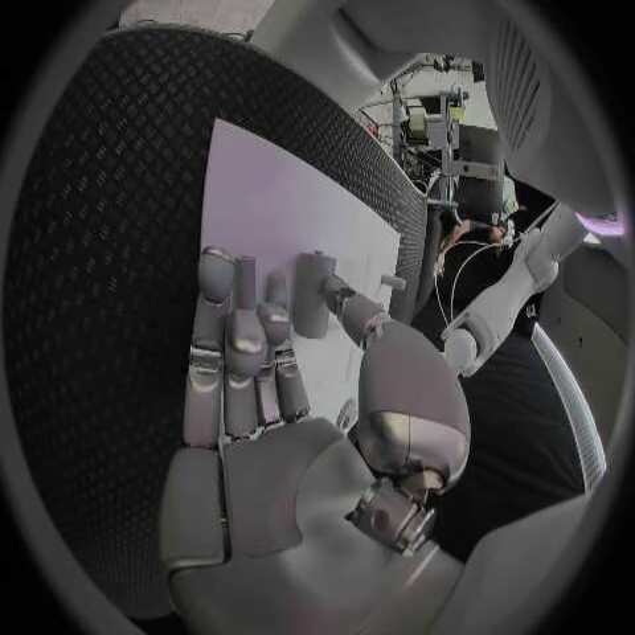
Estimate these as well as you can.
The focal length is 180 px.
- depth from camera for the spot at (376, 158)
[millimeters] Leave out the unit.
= 230
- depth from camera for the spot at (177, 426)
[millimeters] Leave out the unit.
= 106
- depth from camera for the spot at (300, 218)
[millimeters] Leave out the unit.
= 152
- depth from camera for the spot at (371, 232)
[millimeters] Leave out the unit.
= 252
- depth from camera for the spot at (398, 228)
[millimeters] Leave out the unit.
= 353
